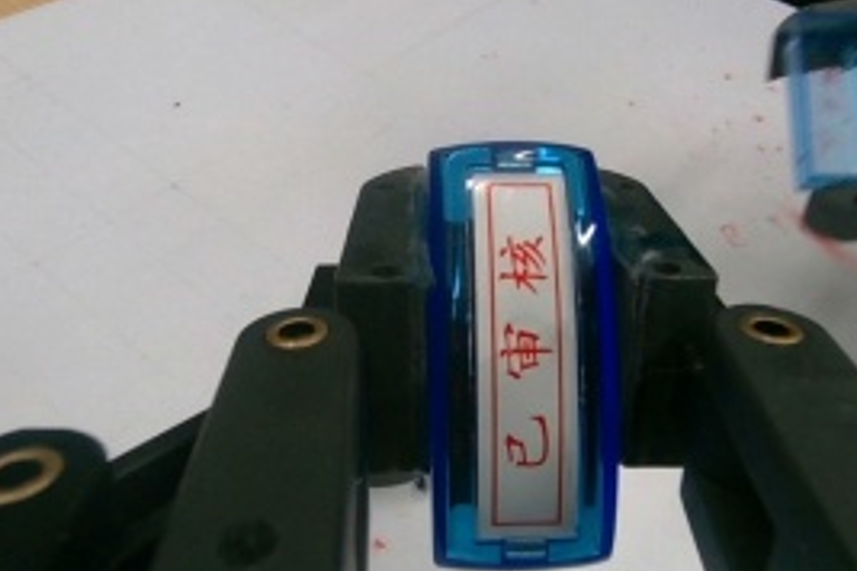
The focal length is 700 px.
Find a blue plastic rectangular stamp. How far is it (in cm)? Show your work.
Position in the image: (521, 299)
Opposite edges: (523, 142), (523, 566)
Span in the image = 566 − 142 = 424 px
Real span ≈ 5.7 cm
Depth = focal length × real span ÷ span in the image = 700 × 5.7 ÷ 424 = 9.4 cm
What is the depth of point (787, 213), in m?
0.331
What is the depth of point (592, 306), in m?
0.090
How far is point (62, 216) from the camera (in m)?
0.266
